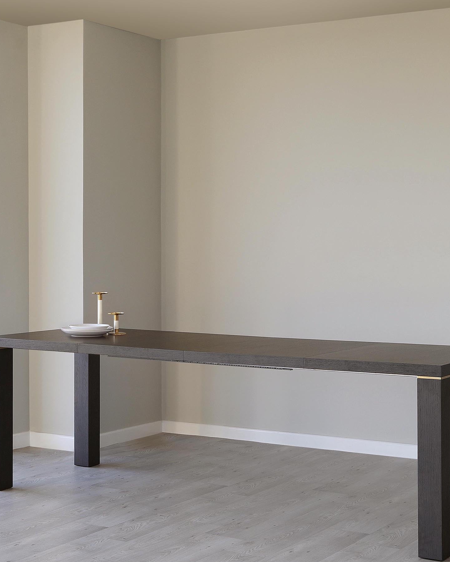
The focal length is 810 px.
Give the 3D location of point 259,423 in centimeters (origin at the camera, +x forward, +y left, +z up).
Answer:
(517, -23, -92)

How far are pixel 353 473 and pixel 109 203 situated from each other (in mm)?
2198

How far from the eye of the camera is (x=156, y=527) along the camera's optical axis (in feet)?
11.1

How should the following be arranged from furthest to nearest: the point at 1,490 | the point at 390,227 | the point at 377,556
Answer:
the point at 390,227, the point at 1,490, the point at 377,556

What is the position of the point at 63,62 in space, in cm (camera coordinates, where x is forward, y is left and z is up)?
(490, 97, 131)

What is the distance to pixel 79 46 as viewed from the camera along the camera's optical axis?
4852mm

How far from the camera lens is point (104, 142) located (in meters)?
5.00

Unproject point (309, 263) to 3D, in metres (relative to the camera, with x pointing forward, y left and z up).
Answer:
(4.98, -0.52, 0.11)

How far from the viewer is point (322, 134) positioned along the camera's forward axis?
4.93 m

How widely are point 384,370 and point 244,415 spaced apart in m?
2.38

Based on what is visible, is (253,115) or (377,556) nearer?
(377,556)

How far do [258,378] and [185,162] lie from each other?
1515 mm

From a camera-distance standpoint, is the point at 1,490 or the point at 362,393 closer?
the point at 1,490

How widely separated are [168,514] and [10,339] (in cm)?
116

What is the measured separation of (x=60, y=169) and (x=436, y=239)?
2.26 metres

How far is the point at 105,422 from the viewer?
5.03 metres

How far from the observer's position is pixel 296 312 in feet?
16.5

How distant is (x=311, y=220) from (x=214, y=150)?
0.84 m

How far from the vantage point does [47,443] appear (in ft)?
16.3

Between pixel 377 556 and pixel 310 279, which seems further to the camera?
pixel 310 279

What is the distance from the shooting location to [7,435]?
4.04 m

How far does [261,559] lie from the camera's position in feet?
9.81

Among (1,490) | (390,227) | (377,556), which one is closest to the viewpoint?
(377,556)
